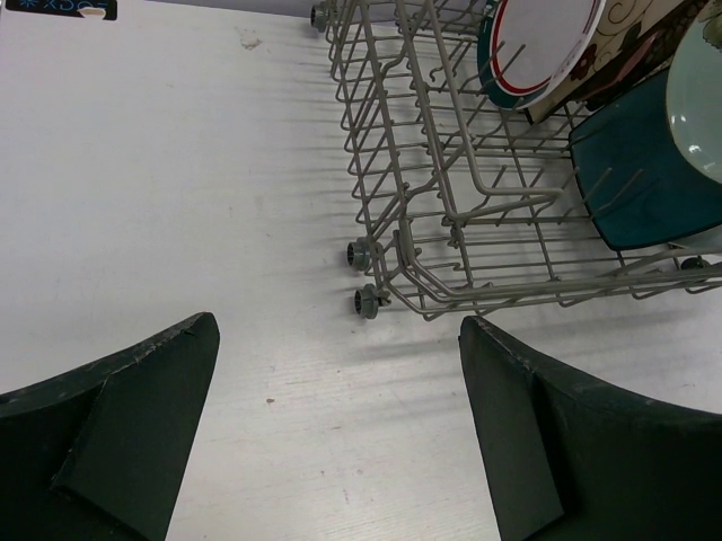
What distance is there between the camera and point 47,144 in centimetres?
44.3

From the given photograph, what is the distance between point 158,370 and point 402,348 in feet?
1.22

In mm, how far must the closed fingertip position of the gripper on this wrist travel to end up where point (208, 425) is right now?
295

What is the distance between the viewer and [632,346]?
0.54 m

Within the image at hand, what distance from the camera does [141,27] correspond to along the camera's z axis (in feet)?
1.70

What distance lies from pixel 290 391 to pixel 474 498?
0.679ft

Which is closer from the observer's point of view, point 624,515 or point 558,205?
point 624,515

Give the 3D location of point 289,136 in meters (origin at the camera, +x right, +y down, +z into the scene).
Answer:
(-0.074, -0.162, 0.518)

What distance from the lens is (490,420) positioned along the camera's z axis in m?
0.12

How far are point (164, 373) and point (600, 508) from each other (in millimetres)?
95

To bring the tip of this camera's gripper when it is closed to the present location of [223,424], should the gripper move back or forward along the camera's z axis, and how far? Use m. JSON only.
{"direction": "forward", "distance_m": 0.245}

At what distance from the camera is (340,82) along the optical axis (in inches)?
22.26

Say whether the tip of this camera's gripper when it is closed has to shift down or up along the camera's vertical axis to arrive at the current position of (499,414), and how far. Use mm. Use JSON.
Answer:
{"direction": "down", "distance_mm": 18}

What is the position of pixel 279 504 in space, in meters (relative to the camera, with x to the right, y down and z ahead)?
(-0.064, 0.200, 0.383)

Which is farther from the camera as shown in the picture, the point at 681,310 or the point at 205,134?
the point at 681,310

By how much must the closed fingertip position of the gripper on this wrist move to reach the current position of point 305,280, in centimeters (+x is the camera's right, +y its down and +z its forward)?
(-4.4, -1.1, 31.2)

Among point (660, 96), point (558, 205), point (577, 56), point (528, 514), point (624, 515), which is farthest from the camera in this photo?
point (558, 205)

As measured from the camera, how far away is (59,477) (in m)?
0.07

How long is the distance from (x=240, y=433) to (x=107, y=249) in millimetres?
216

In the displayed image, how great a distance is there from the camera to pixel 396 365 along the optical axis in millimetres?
454

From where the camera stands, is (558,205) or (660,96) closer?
(660,96)

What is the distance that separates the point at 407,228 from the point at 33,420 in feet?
0.93

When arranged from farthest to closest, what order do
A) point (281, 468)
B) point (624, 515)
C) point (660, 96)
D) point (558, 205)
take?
point (558, 205), point (660, 96), point (281, 468), point (624, 515)

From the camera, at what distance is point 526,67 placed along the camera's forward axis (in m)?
0.51

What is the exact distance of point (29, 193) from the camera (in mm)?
422

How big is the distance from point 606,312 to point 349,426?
0.36 m

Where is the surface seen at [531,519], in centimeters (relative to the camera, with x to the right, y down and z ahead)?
(3.7, 5.0, 9.0)
